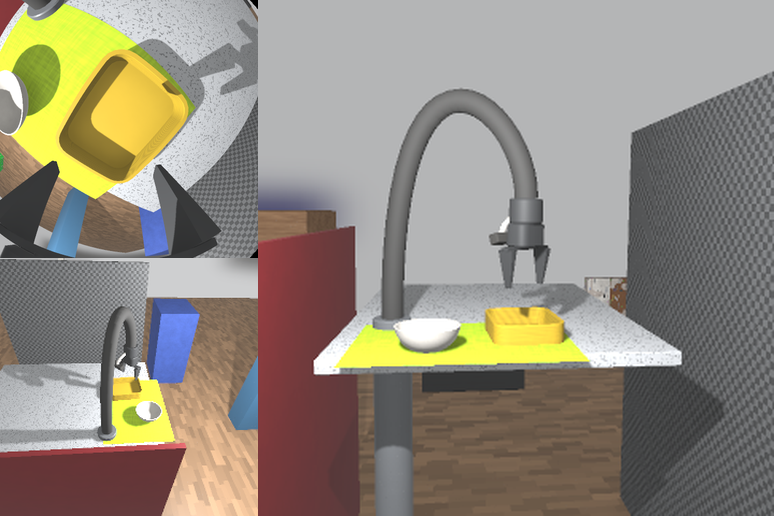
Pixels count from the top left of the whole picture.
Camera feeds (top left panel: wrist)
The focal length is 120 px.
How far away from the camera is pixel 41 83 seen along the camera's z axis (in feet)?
0.534

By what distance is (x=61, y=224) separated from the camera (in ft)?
2.463

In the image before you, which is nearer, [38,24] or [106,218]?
[38,24]

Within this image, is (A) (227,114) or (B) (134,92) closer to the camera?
(B) (134,92)

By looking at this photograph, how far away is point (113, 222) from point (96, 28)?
2.629 m

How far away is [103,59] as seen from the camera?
0.130 m

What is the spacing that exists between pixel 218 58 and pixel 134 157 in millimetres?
296

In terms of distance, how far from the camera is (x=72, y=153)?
0.594 feet

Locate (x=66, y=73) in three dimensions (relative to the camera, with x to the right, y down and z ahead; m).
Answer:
(-0.106, -0.097, 0.165)

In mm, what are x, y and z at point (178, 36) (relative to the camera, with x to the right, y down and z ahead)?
(102, -173, 160)

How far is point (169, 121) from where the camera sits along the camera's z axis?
20.1 cm

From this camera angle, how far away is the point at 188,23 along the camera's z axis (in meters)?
0.148

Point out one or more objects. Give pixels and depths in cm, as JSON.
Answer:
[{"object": "bowl", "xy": [8, 102], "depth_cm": 15.5}, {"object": "tray", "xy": [121, 118], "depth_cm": 19.9}]

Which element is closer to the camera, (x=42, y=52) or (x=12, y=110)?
(x=42, y=52)

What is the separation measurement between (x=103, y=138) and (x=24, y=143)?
20.6 centimetres

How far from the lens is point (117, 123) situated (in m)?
0.202

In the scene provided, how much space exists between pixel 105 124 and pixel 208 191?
1.728ft

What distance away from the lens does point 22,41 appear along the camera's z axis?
0.391 ft
